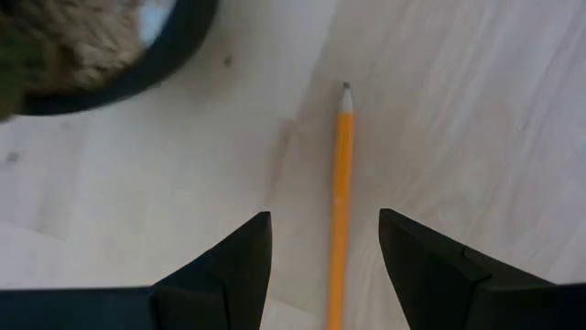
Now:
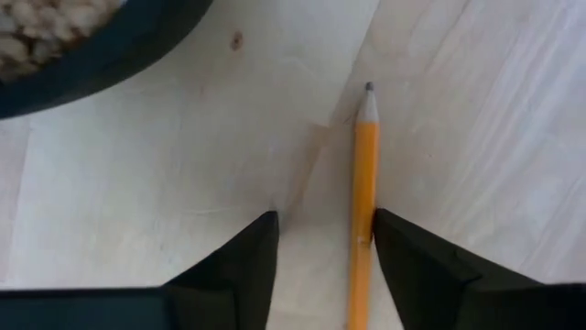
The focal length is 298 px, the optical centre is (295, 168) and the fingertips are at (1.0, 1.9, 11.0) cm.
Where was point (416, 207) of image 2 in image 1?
[369, 185]
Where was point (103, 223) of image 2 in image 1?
[139, 196]
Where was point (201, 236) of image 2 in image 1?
[209, 207]
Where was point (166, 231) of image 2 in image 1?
[183, 204]
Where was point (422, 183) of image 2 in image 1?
[372, 166]
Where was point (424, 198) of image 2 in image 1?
[376, 177]
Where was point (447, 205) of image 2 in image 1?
[394, 185]
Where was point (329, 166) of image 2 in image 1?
[297, 153]
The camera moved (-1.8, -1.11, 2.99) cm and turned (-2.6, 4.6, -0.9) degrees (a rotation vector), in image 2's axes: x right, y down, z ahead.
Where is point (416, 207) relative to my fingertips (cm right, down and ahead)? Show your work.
In image 1: (369, 185)
Lens distortion: small
Without the rotation = (369, 185) rotated by (2.6, -4.6, 0.9) degrees = (344, 172)
Shift in x = 344 - 416 = -72 px
Pixels from centre = 344 - 295 = 49 px
Depth = (focal length * move right - pixels from centre * move ahead) / shift = (298 * (-1.8) - 49 * 2.99) / (-72) = (-536.4 - 146.51) / (-72) = -682.91 / (-72) = 9.5 cm
Right of the camera = (x - centre x) * depth / focal length = (416 - 295) * 9.5 / 298 = 3.9 cm
Down from the camera = (y - centre y) * depth / focal length = (207 - 168) * 9.5 / 298 = 1.2 cm
Offset = (right, down, depth) - fingertips = (3.9, 1.2, 9.5) - (1.0, 1.9, 11.0) = (2.9, -0.7, -1.5) cm
Is that point where the fingertips would close? maybe
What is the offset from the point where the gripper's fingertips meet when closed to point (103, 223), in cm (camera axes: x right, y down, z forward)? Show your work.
In image 1: (139, 196)
Lens distortion: small
Without the rotation = (139, 196) rotated by (2.6, -4.6, 0.9) degrees = (107, 181)
Shift in y = 181 - 223 = -42 px
Pixels from centre = 181 - 168 = 13 px
Depth = (focal length * move down - pixels from centre * move ahead) / shift = (298 * (-1.11) - 13 * 2.99) / (-42) = (-330.78 - 38.87) / (-42) = -369.65 / (-42) = 8.8 cm
Right of the camera = (x - centre x) * depth / focal length = (103 - 295) * 8.8 / 298 = -5.7 cm
Down from the camera = (y - centre y) * depth / focal length = (223 - 168) * 8.8 / 298 = 1.6 cm
Offset = (right, down, depth) - fingertips = (-5.7, 1.6, 8.8) - (1.0, 1.9, 11.0) = (-6.7, -0.3, -2.2) cm
Is that point where the fingertips would close? no
